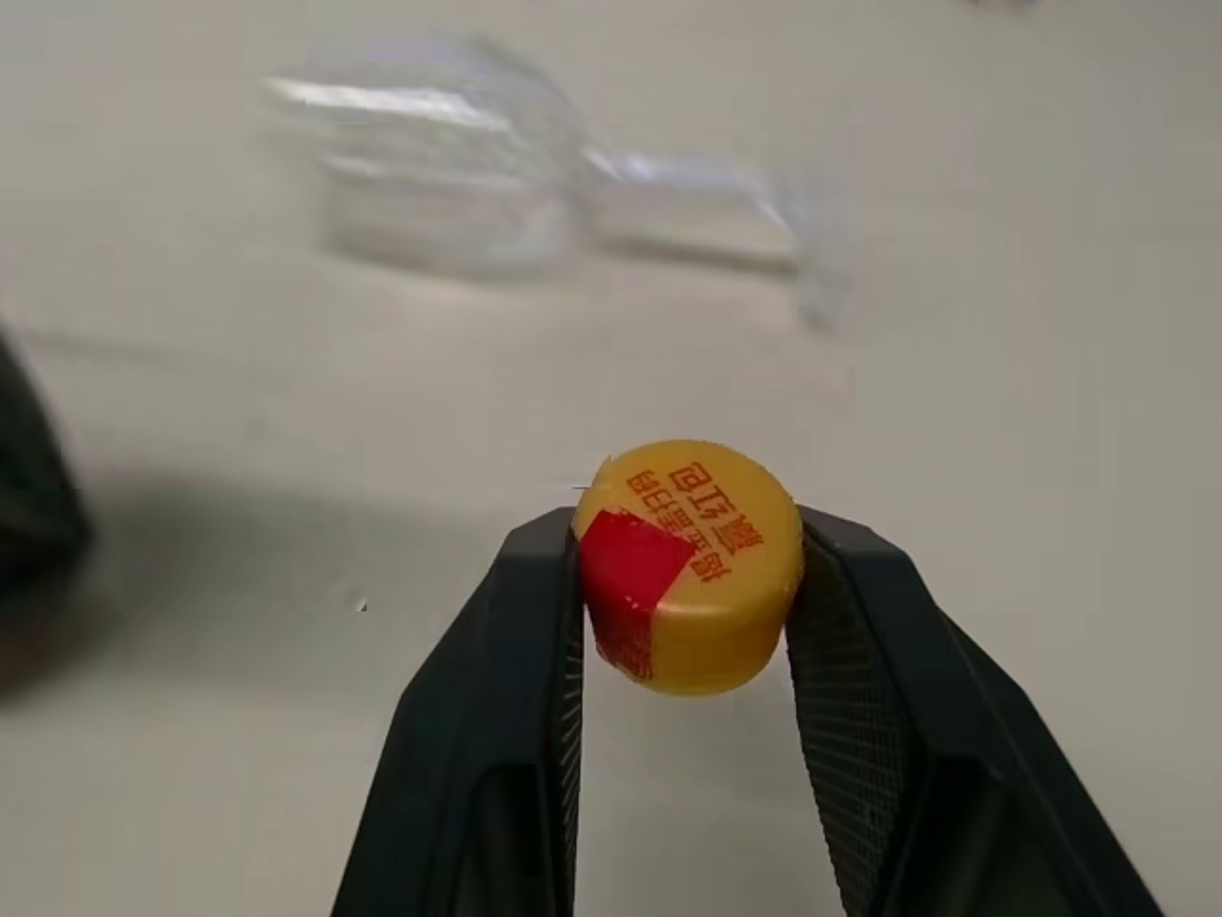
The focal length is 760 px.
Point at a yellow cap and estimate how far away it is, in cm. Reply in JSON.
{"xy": [682, 566], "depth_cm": 8.1}
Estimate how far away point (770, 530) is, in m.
0.09
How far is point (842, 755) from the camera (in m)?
0.07
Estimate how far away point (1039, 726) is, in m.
0.06
